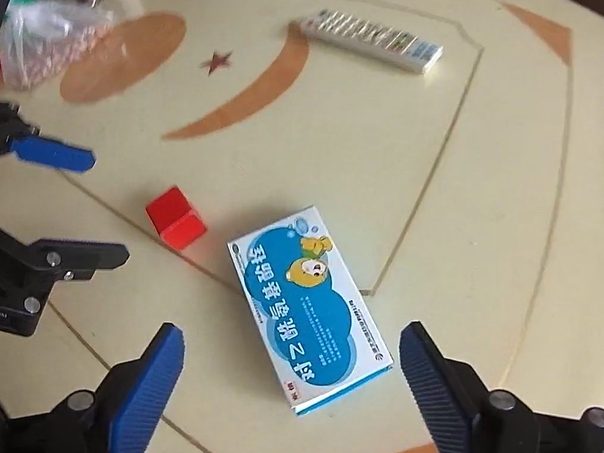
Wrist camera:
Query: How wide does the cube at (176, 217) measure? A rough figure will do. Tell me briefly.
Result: The span of the cube at (176, 217) from edge to edge is 30 millimetres.
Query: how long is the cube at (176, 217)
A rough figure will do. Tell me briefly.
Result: Physically, the cube at (176, 217) is about 41 millimetres in length.
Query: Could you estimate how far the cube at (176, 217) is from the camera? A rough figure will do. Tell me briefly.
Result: The estimated depth of the cube at (176, 217) from the camera is 235 millimetres.
